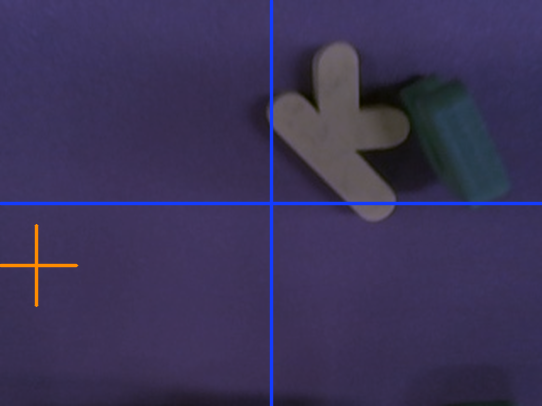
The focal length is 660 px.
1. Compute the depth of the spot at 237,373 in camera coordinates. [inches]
about 6.1 inches
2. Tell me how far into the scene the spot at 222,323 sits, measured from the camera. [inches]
about 6.0 inches
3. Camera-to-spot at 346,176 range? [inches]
about 5.3 inches
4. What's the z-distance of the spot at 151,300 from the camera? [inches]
about 5.9 inches
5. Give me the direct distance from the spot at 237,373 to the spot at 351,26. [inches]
about 3.2 inches
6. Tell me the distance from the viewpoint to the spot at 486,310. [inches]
about 6.0 inches
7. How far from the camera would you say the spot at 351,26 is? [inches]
about 5.4 inches
